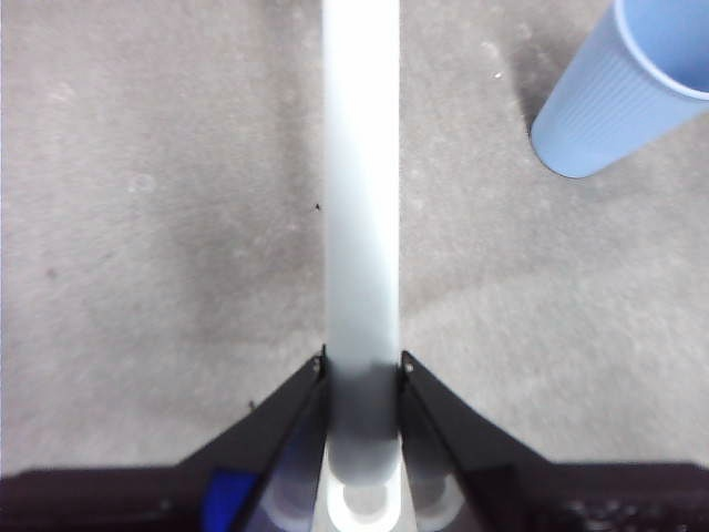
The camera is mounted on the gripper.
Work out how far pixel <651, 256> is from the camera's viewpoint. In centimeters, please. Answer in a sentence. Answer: Seen from the camera, pixel <651, 256> lies at a depth of 34.5 cm.
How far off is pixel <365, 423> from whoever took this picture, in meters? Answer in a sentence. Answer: Relative to the camera, pixel <365, 423> sits at a depth of 0.116 m.
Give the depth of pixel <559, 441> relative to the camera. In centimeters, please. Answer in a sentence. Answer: The distance between the lens and pixel <559, 441> is 28.8 cm.
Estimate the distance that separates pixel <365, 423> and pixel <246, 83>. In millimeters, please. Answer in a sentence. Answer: From pixel <365, 423> to pixel <246, 83> it is 266 mm.
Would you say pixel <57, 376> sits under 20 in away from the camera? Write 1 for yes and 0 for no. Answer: 1
